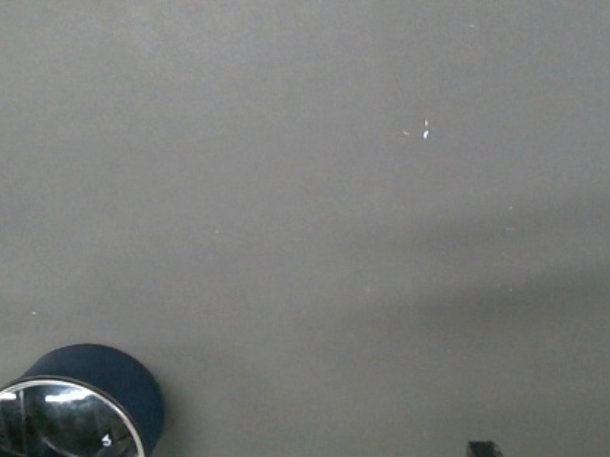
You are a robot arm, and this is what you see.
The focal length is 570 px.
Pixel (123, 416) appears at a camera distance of 538 mm.
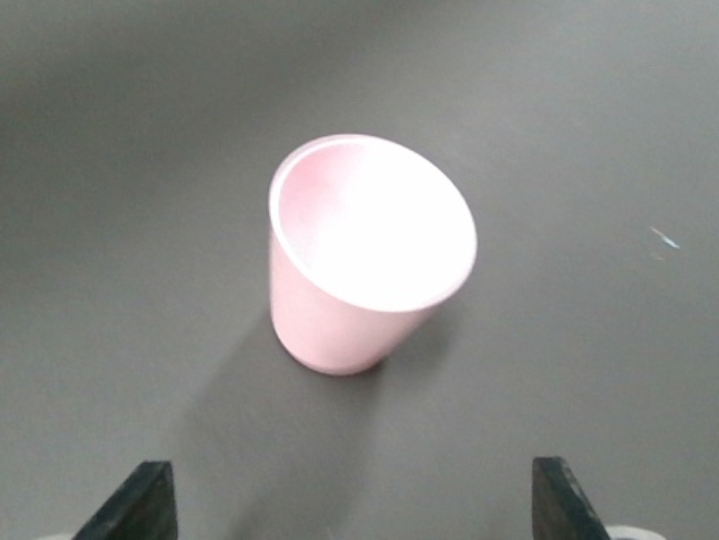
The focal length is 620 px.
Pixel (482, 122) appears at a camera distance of 391 mm.
